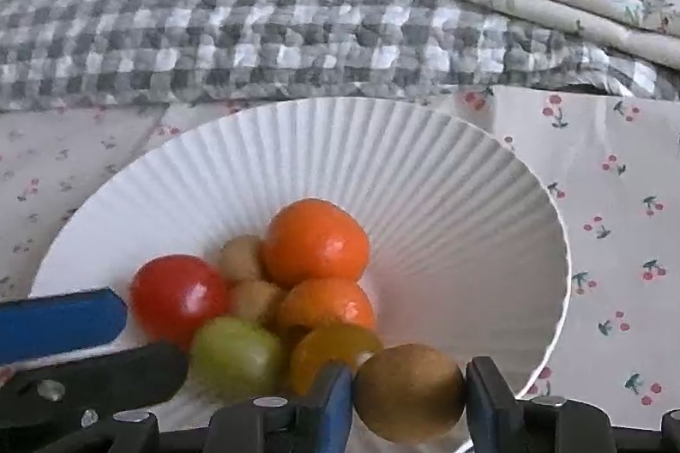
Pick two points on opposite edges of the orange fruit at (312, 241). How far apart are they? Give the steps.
Physical span ≈ 4.2 cm
Edges: (262, 245), (367, 237)
Apparent span = √((367 − 262)² + (245 − 237)²) = 105 px
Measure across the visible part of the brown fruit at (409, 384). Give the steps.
Physical span ≈ 2.2 cm
Edges: (409, 344), (409, 443)
Apparent span = 443 − 344 = 99 px
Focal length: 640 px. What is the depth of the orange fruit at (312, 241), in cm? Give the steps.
Distance from the camera = focal length × physical span ÷ apparent span = 640 × 4.2 ÷ 105 = 25.6 cm
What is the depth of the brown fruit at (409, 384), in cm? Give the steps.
Distance from the camera = focal length × physical span ÷ apparent span = 640 × 2.2 ÷ 99 = 14.2 cm
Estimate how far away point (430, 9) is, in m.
0.384
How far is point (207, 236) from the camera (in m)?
0.285
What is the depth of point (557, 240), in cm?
23.3
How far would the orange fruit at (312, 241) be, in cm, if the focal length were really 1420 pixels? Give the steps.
Distance from the camera = focal length × physical span ÷ apparent span = 1420 × 4.2 ÷ 105 = 56.8 cm
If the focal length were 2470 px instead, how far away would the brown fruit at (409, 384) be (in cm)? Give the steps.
Distance from the camera = focal length × physical span ÷ apparent span = 2470 × 2.2 ÷ 99 = 54.9 cm
